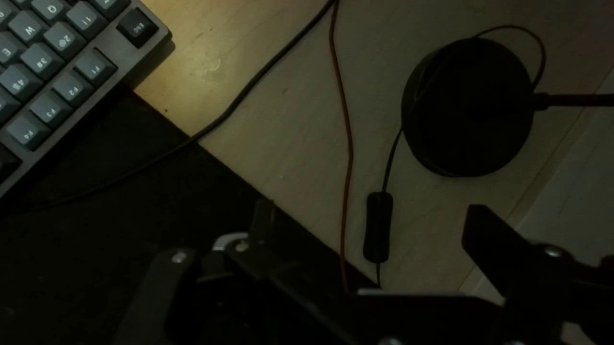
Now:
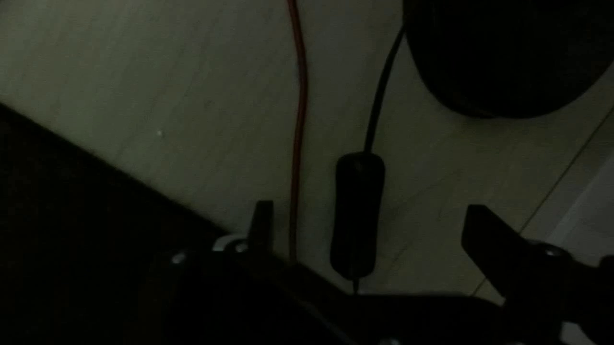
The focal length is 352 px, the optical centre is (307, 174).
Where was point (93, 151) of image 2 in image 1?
[251, 184]
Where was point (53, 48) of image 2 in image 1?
[245, 138]
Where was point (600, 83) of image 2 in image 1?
[525, 159]
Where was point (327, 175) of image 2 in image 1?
[361, 204]
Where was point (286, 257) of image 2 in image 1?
[337, 250]
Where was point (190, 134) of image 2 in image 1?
[295, 178]
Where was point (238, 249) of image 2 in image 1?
on the gripper
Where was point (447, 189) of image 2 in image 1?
[432, 218]
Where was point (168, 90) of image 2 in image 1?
[287, 157]
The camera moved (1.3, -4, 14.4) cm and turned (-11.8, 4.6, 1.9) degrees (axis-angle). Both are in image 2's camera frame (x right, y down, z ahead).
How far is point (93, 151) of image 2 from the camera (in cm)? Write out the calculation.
Match in image 1: (251, 184)
Lens distortion: small
With the camera's turn undone = (251, 184) rotated by (11.8, -4.6, -1.9) degrees = (220, 113)
Shift in x = 220 - 93 = 127 px
Pixels from centre = 220 - 307 = -87 px
Depth = (focal length * move right - pixels from centre * move ahead) / shift = (352 * 1.3 - (-87) * 14.4) / 127 = (457.6 - (-1252.8)) / 127 = 1710.4 / 127 = 13.5 cm
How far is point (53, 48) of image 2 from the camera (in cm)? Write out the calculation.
Match in image 1: (245, 138)
Lens distortion: small
With the camera's turn undone = (245, 138) rotated by (11.8, -4.6, -1.9) degrees = (209, 63)
Shift in x = 209 - 53 = 156 px
Pixels from centre = 209 - 307 = -98 px
Depth = (focal length * move right - pixels from centre * move ahead) / shift = (352 * 1.3 - (-98) * 14.4) / 156 = (457.6 - (-1411.2)) / 156 = 1868.8 / 156 = 12.0 cm
